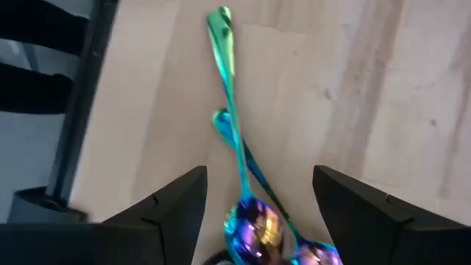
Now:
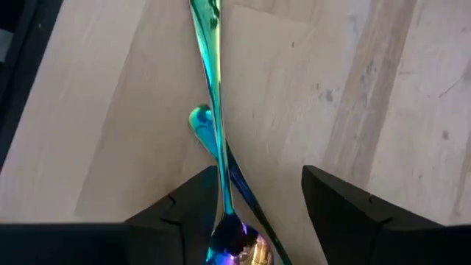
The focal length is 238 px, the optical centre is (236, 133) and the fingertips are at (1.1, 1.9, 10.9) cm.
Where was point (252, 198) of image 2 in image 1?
[264, 180]
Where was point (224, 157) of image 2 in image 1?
[240, 148]
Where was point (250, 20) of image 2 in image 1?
[258, 35]
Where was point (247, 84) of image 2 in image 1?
[258, 88]
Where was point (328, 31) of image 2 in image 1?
[324, 39]
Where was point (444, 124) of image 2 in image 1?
[431, 112]
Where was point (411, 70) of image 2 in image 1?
[400, 66]
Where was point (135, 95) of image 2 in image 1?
[169, 101]
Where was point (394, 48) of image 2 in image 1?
[383, 48]
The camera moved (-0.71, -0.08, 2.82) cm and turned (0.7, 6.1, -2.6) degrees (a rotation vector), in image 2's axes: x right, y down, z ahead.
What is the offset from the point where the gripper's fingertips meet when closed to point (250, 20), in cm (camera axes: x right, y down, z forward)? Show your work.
In image 1: (258, 35)
Lens distortion: small
With the camera's turn undone = (258, 35) rotated by (-0.7, -6.1, 2.6) degrees = (237, 39)
Parallax in y = 39 − 20 = 19 px
Pixels from centre = 39 − 133 = -94 px
Depth = (focal length × move down − pixels from centre × move ahead) ÷ parallax = (238 × (-0.08) − (-94) × 2.82) ÷ 19 = (-19.04 − (-265.08)) ÷ 19 = 246.04 ÷ 19 = 12.9 cm
Right of the camera = (x − centre x) × depth ÷ focal length = (250 − 236) × 12.9 ÷ 238 = 0.8 cm
Down from the camera = (y − centre y) × depth ÷ focal length = (20 − 133) × 12.9 ÷ 238 = -6.1 cm
From the fingertips = (right, down, depth) − fingertips = (0.8, -6.1, 12.9) − (1.1, 1.9, 10.9) = (-0.3, -8.0, 2.0) cm
Is that point where the fingertips would close? no
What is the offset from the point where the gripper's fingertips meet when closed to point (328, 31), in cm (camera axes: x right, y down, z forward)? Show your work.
In image 1: (324, 39)
Lens distortion: small
With the camera's turn undone = (324, 39) rotated by (-0.7, -6.1, 2.6) degrees = (300, 49)
Parallax in x = 300 − 328 = -28 px
Pixels from centre = 300 − 236 = 64 px
Depth = (focal length × move right − pixels from centre × move ahead) ÷ parallax = (238 × (-0.71) − 64 × 2.82) ÷ (-28) = (-168.98 − 180.48) ÷ (-28) = -349.46 ÷ (-28) = 12.5 cm
Right of the camera = (x − centre x) × depth ÷ focal length = (328 − 236) × 12.5 ÷ 238 = 4.8 cm
Down from the camera = (y − centre y) × depth ÷ focal length = (31 − 133) × 12.5 ÷ 238 = -5.4 cm
From the fingertips = (right, down, depth) − fingertips = (4.8, -5.4, 12.5) − (1.1, 1.9, 10.9) = (3.7, -7.3, 1.6) cm
Is that point where the fingertips would close? no
